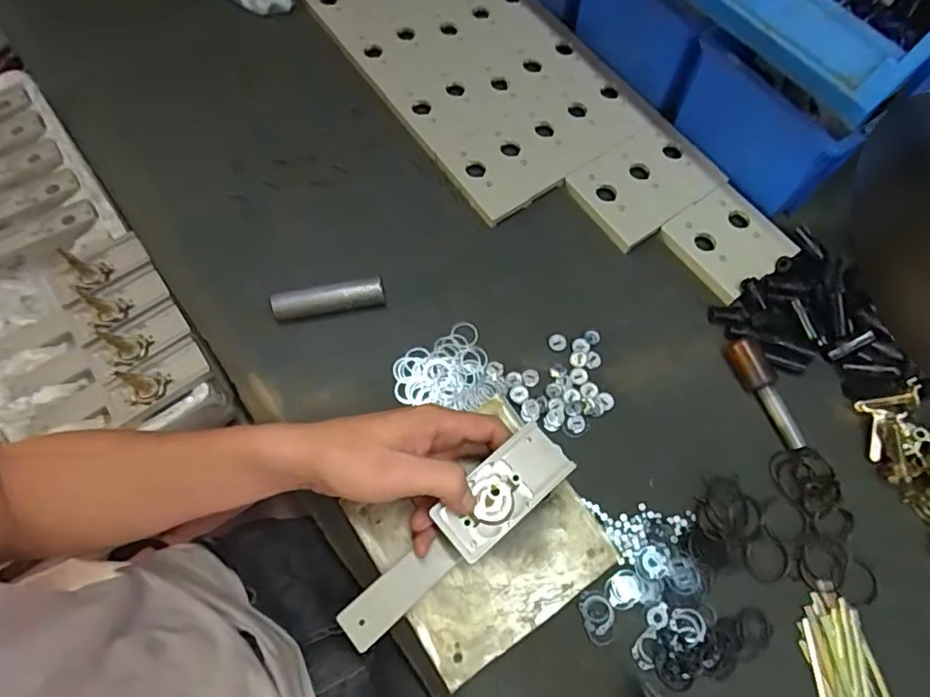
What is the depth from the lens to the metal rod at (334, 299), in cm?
47.5
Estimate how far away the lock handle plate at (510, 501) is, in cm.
36.5
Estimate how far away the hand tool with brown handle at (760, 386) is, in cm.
44.6
